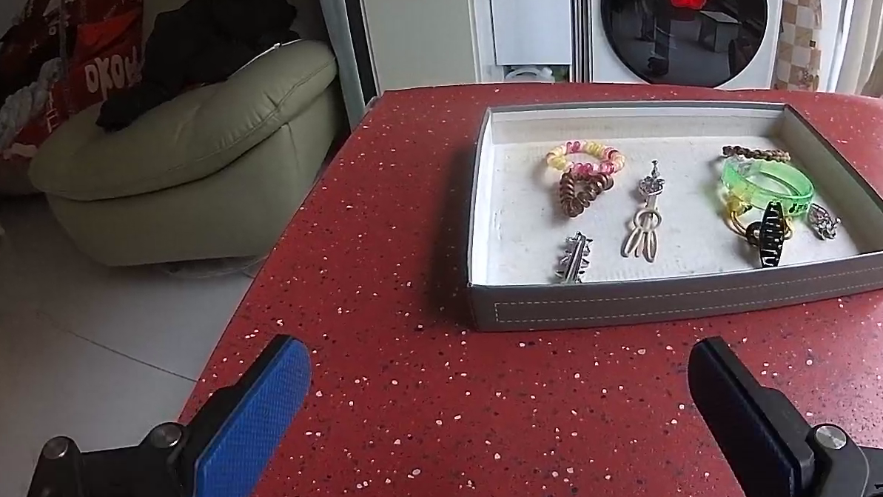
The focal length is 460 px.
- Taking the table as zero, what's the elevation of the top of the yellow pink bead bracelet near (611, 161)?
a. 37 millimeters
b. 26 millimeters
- b
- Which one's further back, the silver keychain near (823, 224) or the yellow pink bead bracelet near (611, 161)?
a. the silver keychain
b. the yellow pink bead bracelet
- b
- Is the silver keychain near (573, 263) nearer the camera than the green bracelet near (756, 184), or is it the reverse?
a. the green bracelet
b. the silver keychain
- b
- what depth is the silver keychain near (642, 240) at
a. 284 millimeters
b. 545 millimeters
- a
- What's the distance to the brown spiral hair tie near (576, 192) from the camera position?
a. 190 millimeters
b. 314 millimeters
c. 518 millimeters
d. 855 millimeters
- b
